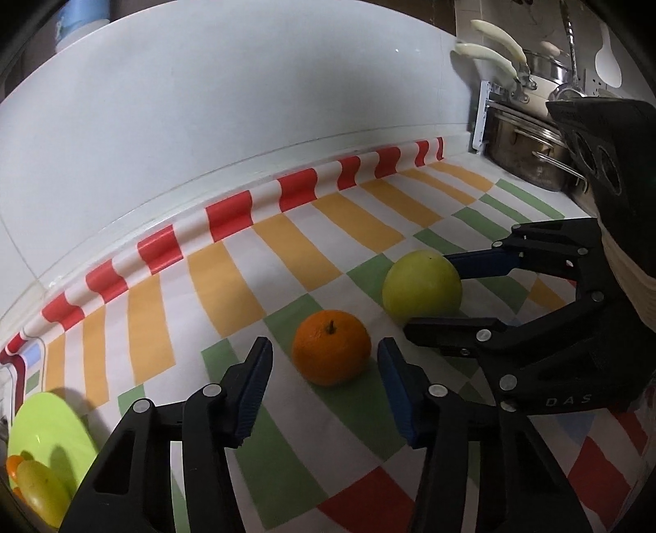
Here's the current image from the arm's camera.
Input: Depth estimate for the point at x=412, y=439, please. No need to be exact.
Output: 6 centimeters
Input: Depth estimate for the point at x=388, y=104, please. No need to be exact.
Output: 27 centimeters
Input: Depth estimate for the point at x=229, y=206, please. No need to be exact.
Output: 21 centimeters
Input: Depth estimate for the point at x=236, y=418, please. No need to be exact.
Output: 7 centimeters
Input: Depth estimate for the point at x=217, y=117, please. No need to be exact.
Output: 18 centimeters
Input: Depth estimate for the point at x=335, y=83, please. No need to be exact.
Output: 21 centimeters
